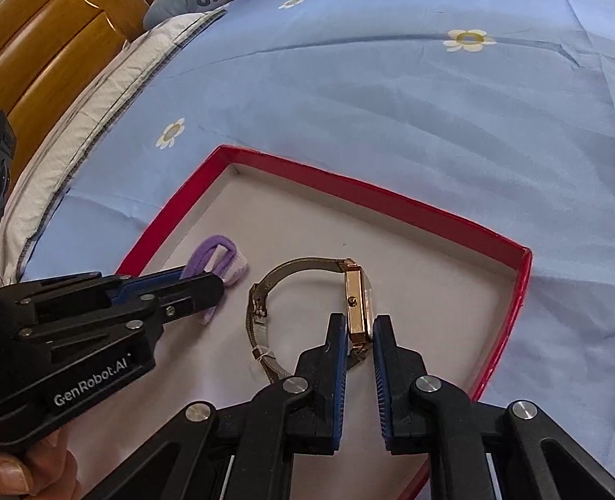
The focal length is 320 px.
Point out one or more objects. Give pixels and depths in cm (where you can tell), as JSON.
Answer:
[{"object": "wooden headboard", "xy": [38, 11]}, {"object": "shallow red box", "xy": [513, 305], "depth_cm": 9.3}, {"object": "wristwatch", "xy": [357, 305], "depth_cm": 12.1}, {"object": "purple hair tie", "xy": [210, 255]}]

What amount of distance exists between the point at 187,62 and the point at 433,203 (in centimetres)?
50.8

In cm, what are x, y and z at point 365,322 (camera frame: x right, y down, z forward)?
(2.1, 2.8, 11.6)

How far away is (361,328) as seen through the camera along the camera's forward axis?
4.49 inches

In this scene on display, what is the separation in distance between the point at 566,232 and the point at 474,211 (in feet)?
0.163

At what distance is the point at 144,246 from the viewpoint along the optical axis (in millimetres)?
203

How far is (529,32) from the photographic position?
0.595 ft

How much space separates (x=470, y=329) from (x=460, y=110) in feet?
0.457

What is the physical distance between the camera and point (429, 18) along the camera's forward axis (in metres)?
0.242

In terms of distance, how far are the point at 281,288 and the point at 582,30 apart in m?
0.351

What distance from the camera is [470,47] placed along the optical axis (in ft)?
0.649

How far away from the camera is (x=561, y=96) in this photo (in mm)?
143

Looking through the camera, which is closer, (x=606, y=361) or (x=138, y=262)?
(x=606, y=361)

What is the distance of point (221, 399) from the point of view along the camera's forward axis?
0.148m

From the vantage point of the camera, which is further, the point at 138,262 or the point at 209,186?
the point at 209,186

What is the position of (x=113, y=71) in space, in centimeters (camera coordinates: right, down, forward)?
(-42.1, -35.5, 49.2)

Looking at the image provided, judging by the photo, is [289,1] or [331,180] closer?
[331,180]

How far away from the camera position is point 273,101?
26.1 centimetres
